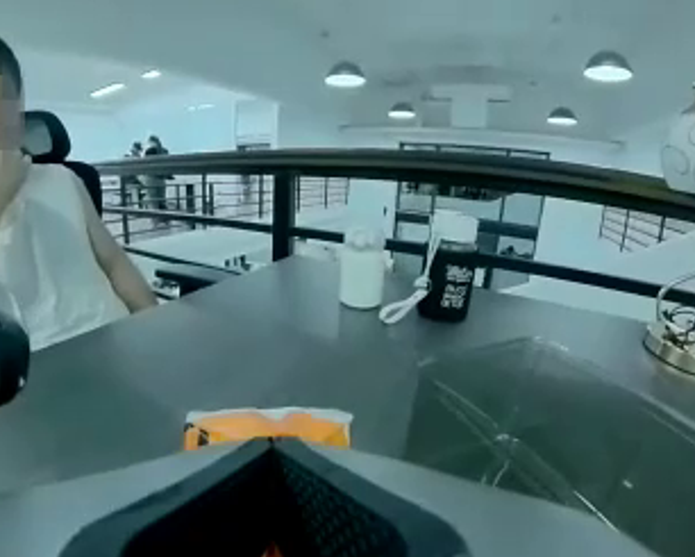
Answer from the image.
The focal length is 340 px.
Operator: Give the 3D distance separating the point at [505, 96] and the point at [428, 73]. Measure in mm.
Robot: 1287
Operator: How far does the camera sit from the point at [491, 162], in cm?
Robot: 73.0
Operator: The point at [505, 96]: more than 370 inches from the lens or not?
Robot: No
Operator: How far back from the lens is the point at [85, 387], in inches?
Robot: 10.5
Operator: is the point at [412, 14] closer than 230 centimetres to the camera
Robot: No
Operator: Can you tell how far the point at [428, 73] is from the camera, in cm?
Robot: 518.1
